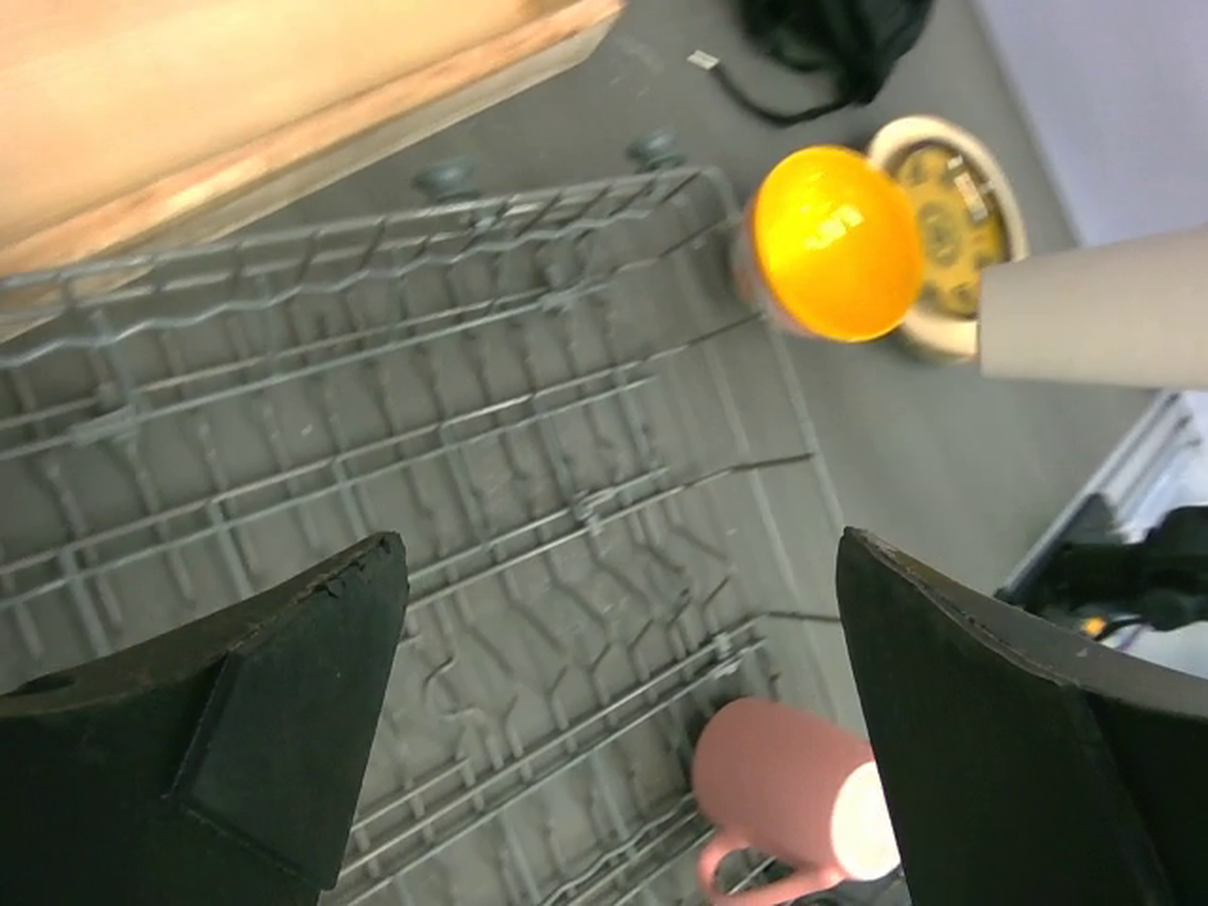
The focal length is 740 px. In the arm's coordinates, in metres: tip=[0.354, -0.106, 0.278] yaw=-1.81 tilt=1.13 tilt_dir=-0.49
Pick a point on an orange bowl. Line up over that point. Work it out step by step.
Orange bowl: pixel (837, 246)
Spot straight below the gripper: (386, 578)
Error right in the image ≈ 0.277 m
Error up in the image ≈ 0.225 m
Image right, in the arm's axes = (cos(yaw), sin(yaw)) = (cos(-1.81), sin(-1.81)) = (-0.237, -0.972)
Image up, in the arm's axes = (-sin(yaw), cos(yaw)) = (0.972, -0.237)
Move = error right × image right + error up × image up = 0.277 × (-0.237, -0.972) + 0.225 × (0.972, -0.237) = (0.153, -0.323) m
Target = tip + move = (0.354, -0.106) + (0.153, -0.323) = (0.507, -0.429) m
Length of the move = √(0.153² + (-0.323)²) = 0.357 m
Already lined up (within 0.02 m)? 0.357 ≥ 0.02, so no
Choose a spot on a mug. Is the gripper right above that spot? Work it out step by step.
Mug: pixel (786, 784)
Spot straight below the gripper: (386, 578)
Error right in the image ≈ 0.194 m
Error up in the image ≈ -0.105 m
Image right, in the arm's axes = (cos(yaw), sin(yaw)) = (cos(-1.81), sin(-1.81)) = (-0.237, -0.972)
Image up, in the arm's axes = (-sin(yaw), cos(yaw)) = (0.972, -0.237)
Move = error right × image right + error up × image up = 0.194 × (-0.237, -0.972) + (-0.105) × (0.972, -0.237) = (-0.148, -0.164) m
Target = tip + move = (0.354, -0.106) + (-0.148, -0.164) = (0.206, -0.270) m
Length of the move = √((-0.148)² + (-0.164)²) = 0.221 m
Lined up (within 0.02 m)? 0.221 ≥ 0.02, so no
